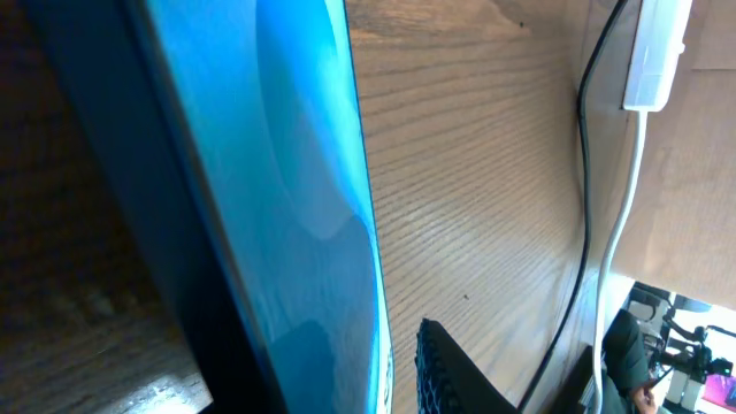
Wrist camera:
The point at (354, 108) is how far from the point at (694, 382) in m? Roughly is fine. Leave out the unit.
Answer: 2.56
The point at (429, 359) is how far from the point at (151, 374) in m? Roughly is fine. Leave out the unit.
Answer: 0.06
The point at (86, 224) is how far from the point at (533, 156) in m? Roughly is fine. Leave out the unit.
Answer: 0.20
